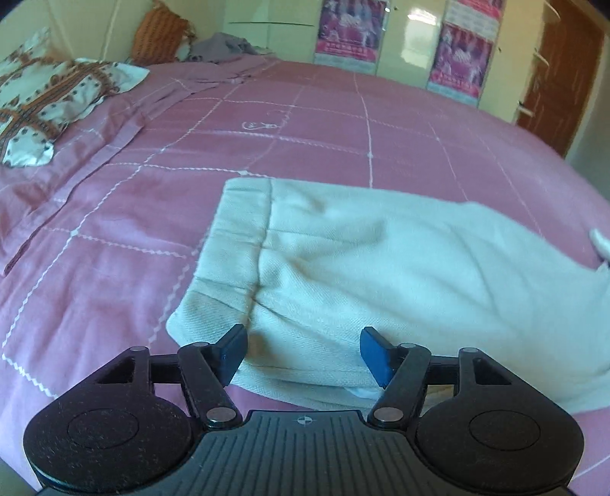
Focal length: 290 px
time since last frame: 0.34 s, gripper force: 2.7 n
Prompt: How far into the scene is the pink bedspread located at x=114, y=213, counting from the camera (cm)? Round it. Just the number.
Response: 24

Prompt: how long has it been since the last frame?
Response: it's been 0.34 s since the last frame.

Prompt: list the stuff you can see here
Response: gripper, pale folded fabric, bedspread, patterned pillow, woven item, grey cloth, posters, cabinets, door

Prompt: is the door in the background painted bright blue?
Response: no, the door is brown.

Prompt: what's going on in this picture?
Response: a black two-fingered gripper is held over a pale, folded piece of clothing or cloth lying on a bed with a pinkish-purple cover.

